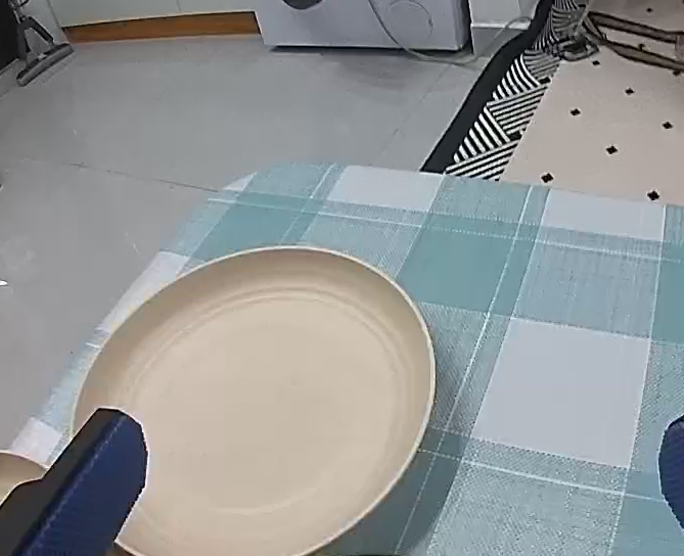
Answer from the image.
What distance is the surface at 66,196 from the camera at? about 145.8cm
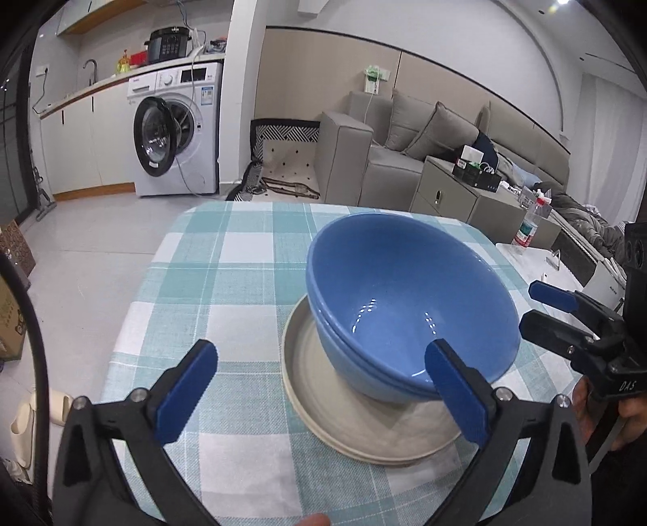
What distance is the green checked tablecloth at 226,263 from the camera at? about 31.9cm
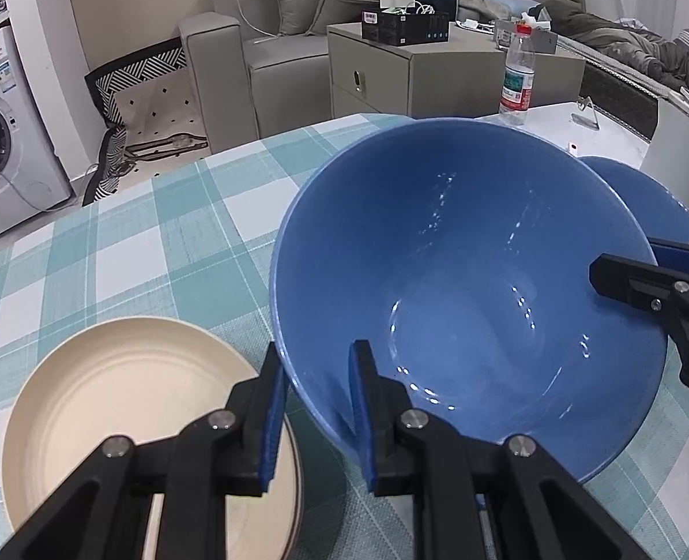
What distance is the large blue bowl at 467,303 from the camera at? about 19.2cm
